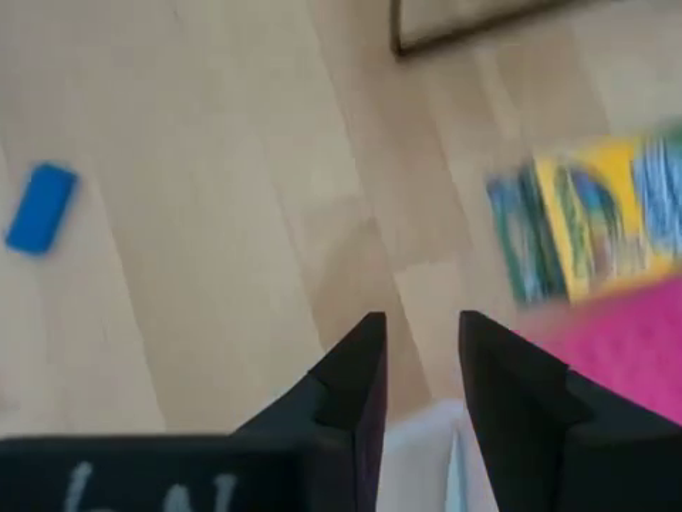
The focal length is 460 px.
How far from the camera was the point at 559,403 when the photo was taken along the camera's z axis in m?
0.062

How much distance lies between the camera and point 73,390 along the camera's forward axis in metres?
0.257

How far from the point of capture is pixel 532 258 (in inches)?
9.38

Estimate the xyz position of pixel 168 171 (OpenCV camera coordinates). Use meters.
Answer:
(-0.095, -0.047, 0.262)

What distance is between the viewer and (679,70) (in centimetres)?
24.0

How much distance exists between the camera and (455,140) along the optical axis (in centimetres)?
24.9

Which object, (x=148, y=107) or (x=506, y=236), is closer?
(x=506, y=236)

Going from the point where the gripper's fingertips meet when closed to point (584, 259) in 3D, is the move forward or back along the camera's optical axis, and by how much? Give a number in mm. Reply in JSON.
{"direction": "forward", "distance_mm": 101}

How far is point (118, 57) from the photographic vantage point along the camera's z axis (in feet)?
0.889

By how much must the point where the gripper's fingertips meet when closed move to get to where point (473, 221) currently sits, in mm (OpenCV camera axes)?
(53, -38, 136)

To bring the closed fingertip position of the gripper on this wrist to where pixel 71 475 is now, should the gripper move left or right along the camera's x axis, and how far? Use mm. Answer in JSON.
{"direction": "left", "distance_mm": 40}

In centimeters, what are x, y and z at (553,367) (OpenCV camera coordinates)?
(3.5, 1.8, 7.3)

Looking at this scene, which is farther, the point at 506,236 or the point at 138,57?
the point at 138,57

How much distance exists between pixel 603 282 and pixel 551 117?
9.7 cm

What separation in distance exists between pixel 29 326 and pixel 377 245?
19.4cm

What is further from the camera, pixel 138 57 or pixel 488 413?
pixel 138 57

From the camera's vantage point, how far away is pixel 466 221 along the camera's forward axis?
24.4 cm

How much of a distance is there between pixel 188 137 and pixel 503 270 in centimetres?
18.9

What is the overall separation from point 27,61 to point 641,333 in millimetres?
372

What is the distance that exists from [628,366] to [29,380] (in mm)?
320

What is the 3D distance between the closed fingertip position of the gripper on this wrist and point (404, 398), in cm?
14.4

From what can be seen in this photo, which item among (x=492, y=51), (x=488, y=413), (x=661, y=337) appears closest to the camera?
(x=488, y=413)

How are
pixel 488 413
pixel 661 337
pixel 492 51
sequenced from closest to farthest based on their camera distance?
pixel 488 413, pixel 661 337, pixel 492 51

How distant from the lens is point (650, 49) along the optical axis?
242 mm

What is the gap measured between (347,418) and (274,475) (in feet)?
0.086

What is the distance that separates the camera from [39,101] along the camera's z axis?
0.895 feet

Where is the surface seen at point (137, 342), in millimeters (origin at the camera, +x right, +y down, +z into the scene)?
(-109, 46, 256)
